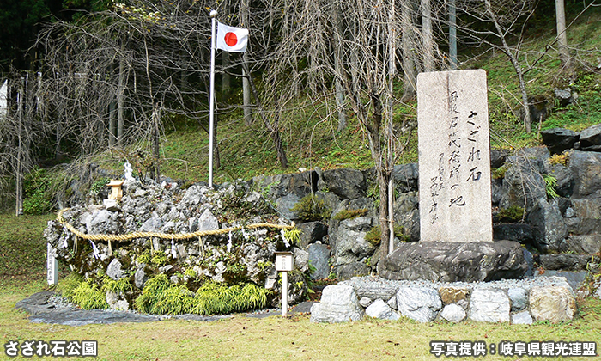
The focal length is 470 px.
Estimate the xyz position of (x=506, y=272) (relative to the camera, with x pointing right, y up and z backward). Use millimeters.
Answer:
(2432, -1077, -5590)

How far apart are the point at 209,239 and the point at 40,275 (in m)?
5.70

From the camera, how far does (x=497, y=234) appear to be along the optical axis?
8359 millimetres

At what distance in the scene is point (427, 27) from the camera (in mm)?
6426

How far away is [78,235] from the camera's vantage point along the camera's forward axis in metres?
6.82

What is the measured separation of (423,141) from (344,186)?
3898mm

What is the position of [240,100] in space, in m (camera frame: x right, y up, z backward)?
(-2.43, 3.27, -19.33)

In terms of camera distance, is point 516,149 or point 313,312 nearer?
point 313,312

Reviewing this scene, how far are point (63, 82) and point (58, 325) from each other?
698 centimetres

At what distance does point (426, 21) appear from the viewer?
8406 millimetres

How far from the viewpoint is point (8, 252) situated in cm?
1096

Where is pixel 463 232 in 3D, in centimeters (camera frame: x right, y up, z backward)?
(206, -66, -601)

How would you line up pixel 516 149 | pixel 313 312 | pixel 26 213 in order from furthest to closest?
pixel 26 213 → pixel 516 149 → pixel 313 312

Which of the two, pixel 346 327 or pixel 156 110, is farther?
pixel 156 110

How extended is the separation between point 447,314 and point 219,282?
2.81 meters

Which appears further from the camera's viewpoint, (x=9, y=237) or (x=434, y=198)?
(x=9, y=237)

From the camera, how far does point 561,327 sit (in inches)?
178

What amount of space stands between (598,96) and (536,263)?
18.1 feet

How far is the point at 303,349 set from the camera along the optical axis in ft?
14.1

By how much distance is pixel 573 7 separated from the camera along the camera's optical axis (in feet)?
54.3

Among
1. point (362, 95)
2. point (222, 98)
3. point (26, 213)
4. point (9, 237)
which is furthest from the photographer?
point (222, 98)

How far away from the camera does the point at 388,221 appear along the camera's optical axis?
6805 millimetres

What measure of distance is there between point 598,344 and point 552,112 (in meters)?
8.36
